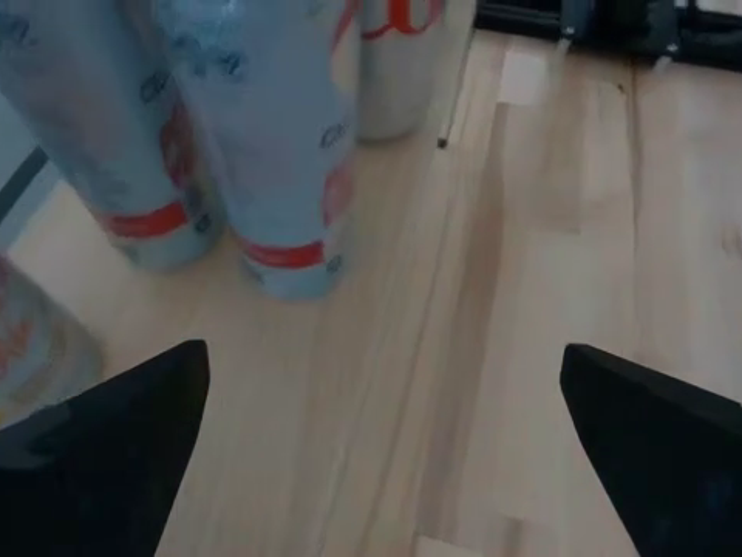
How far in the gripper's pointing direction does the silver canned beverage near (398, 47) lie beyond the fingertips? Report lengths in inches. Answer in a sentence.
Measured along the approach axis, the fingertips are short of the silver canned beverage near (398, 47) by 6 in.
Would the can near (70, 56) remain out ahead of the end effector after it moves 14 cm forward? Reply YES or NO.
NO
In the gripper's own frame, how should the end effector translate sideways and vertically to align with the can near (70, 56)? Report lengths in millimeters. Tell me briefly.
Go 94 mm left and 68 mm up.
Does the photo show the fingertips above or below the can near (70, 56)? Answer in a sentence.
In the photo, the fingertips are below the can near (70, 56).
